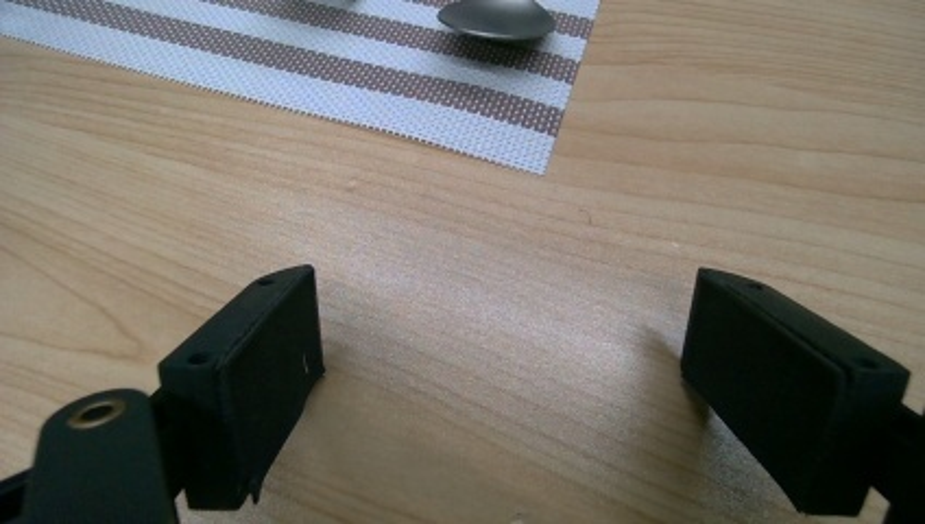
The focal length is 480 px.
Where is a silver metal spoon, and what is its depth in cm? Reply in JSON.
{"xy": [515, 22], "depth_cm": 14.8}
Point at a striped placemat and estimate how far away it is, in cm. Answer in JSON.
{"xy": [358, 62], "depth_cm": 14.9}
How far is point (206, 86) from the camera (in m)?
0.145
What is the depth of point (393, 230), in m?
0.119
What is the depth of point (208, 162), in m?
0.130
